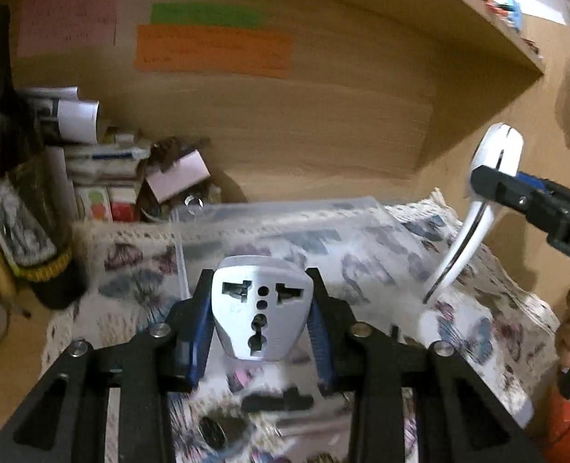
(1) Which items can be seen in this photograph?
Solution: A rounded item with dark slots held by a gripper, a long item held by a second gripper, an open bin, a patterned cloth, a dark bottle and assorted small items are visible.
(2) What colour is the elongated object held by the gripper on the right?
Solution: It is white.
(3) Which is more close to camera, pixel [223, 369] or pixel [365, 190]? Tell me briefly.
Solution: Going with pixel [223, 369].
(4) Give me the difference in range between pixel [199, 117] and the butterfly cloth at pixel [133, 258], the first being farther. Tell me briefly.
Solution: Just about 0.061 metres.
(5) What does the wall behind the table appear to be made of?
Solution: It appears to be wood.
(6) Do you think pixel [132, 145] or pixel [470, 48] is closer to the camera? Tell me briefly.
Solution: I'd say pixel [132, 145].
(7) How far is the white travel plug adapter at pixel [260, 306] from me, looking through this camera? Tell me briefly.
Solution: Roughly 0.094 metres.
